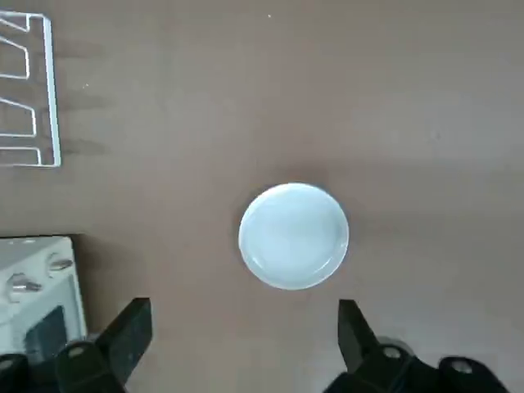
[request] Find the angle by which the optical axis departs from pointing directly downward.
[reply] approximately 10 deg
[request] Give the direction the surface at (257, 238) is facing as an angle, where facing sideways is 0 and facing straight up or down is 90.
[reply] approximately 87 deg
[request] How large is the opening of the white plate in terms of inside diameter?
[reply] approximately 16.9 centimetres
